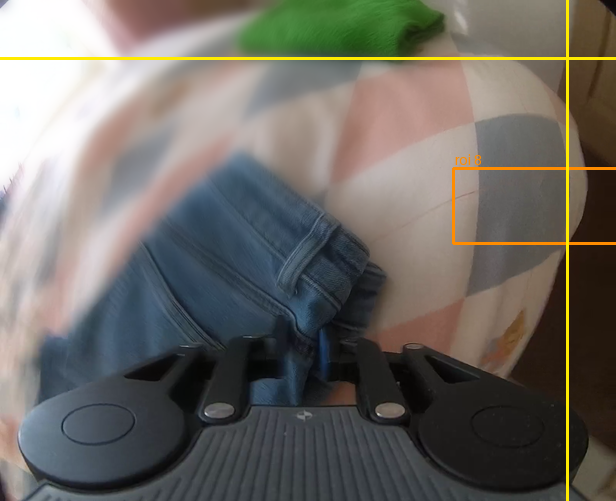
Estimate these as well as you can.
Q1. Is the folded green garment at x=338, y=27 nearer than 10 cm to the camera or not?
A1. No

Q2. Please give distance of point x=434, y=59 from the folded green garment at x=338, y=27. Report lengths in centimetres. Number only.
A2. 12.7

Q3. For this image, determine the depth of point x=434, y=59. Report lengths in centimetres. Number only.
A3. 25.2

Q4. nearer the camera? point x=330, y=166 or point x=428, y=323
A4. point x=428, y=323

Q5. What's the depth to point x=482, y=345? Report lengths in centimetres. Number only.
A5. 15.7

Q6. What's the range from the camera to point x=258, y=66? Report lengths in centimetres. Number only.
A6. 34.6

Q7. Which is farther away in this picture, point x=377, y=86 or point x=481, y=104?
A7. point x=377, y=86

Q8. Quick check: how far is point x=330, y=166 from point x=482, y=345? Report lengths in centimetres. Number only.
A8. 18.4

